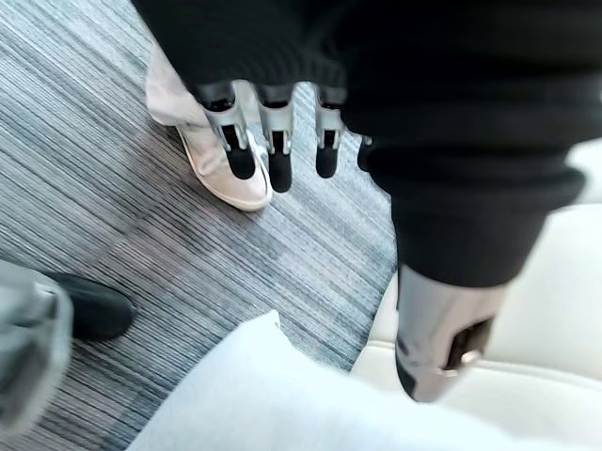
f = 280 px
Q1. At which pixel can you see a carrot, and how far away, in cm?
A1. I don't see a carrot.

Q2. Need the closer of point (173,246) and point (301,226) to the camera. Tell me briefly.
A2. Point (173,246), I think.

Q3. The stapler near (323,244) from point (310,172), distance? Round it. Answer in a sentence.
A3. I can't see the stapler here.

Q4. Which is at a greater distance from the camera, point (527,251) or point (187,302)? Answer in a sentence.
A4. Point (187,302) is deeper.

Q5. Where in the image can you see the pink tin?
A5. I can't see the pink tin here.

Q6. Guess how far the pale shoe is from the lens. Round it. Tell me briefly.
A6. 45 centimetres from the camera.

